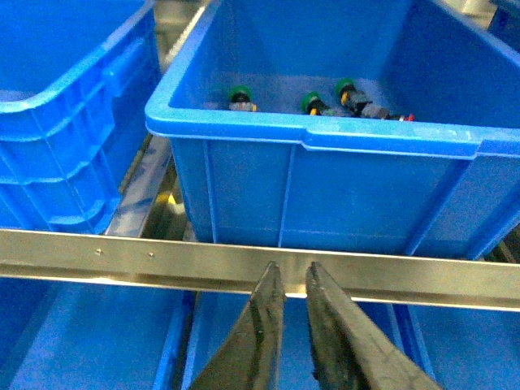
Operator question: how far should I jog the arm left/right and up/down to center on the blue bin at (80, 75)? left: 0.168 metres, up: 0.022 metres
Please find the distance between the metal rail at (53, 256) and the gripper's fingertips. about 0.300 metres
Quick check: fingertips to the blue bin at (80, 75), along the approach axis, how far? about 0.226 metres
